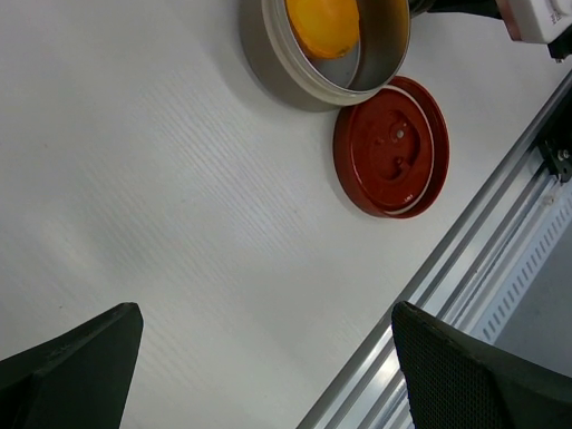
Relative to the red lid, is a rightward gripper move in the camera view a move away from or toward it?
toward
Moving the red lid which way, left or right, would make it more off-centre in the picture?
right
